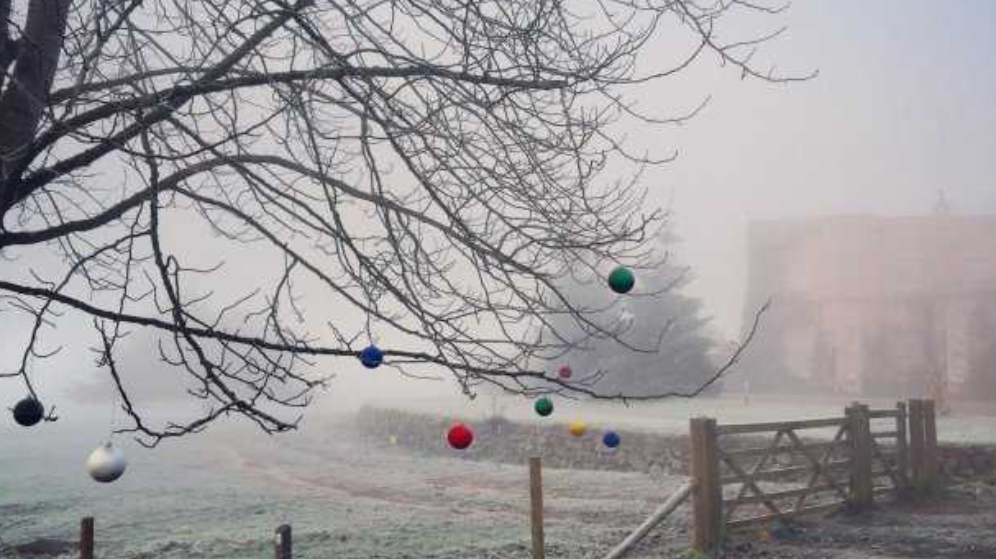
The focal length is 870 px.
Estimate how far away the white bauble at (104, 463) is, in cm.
581.2
